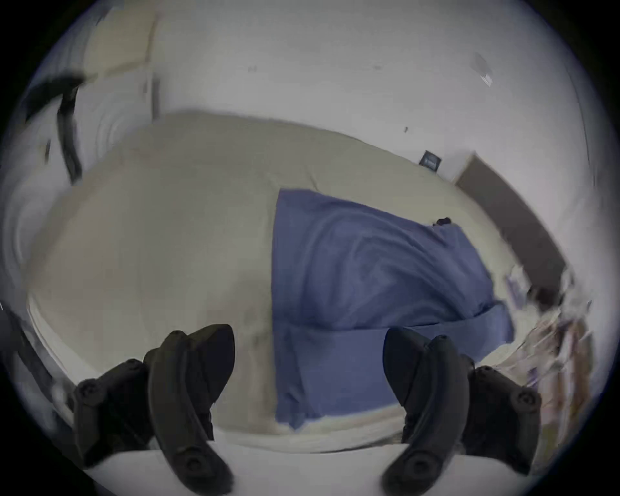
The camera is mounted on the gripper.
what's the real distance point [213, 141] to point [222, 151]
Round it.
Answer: 5 inches
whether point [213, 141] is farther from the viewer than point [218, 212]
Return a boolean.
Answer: true
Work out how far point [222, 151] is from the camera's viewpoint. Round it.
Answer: 19 inches
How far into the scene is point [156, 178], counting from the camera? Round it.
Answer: 14 inches
